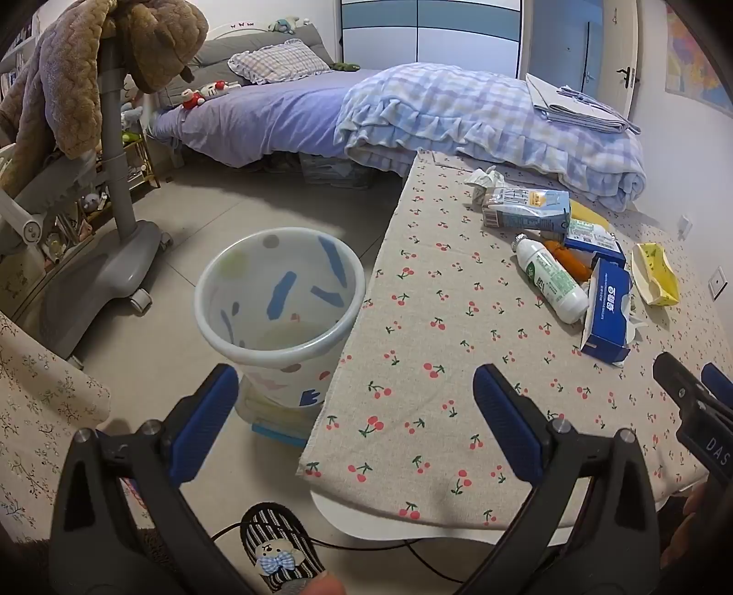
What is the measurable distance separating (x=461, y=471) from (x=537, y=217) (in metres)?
0.287

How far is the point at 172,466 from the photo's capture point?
0.052 m

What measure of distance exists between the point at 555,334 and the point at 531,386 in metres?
0.071

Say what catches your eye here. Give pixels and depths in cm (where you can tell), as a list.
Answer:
- grey wheeled chair (123, 202): 63.2 cm
- striped slipper (275, 549)
- white patterned bin (276, 301): 42.5 cm

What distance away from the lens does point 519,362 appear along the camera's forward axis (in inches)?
8.24

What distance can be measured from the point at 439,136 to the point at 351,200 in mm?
525

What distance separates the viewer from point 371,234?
0.843 meters

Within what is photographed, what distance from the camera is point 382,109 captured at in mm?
507

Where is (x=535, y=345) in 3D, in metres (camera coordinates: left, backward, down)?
(-0.167, -0.220, 0.053)

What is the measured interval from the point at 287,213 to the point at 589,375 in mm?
940

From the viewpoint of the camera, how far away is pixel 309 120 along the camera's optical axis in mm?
704

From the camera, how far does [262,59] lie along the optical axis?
1193 mm

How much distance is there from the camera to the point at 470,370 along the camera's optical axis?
0.682 ft

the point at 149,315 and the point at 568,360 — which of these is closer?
the point at 568,360

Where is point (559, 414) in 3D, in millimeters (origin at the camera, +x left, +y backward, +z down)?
(-169, -171, 105)

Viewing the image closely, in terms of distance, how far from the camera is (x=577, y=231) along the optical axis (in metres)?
0.276

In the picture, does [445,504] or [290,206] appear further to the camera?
[290,206]

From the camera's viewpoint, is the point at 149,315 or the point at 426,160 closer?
the point at 426,160
